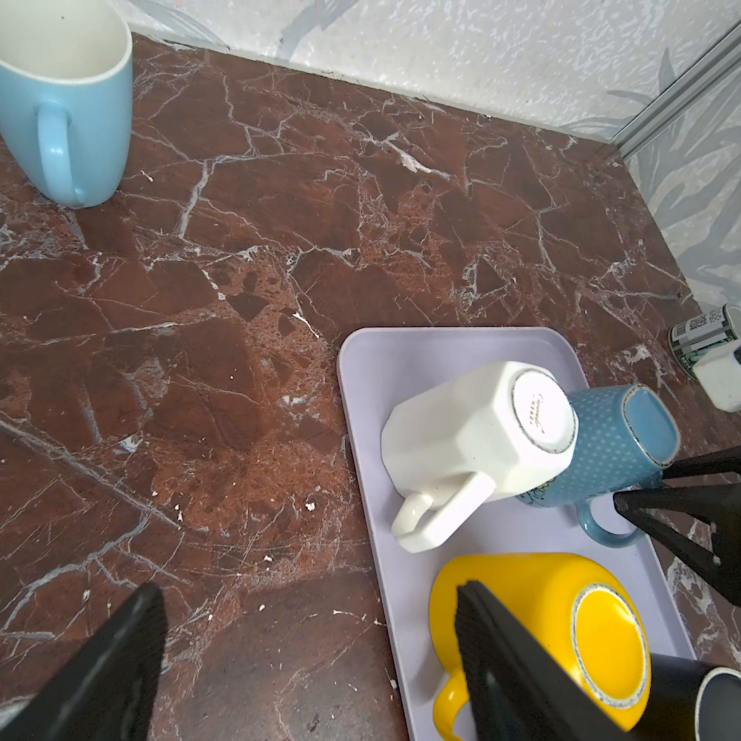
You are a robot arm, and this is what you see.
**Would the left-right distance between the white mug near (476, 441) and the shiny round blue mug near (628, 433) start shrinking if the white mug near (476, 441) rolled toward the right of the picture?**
yes

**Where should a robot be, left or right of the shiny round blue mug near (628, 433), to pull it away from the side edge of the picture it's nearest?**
left

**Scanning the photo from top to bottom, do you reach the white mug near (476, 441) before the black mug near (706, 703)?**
yes

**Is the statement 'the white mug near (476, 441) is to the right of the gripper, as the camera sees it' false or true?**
true

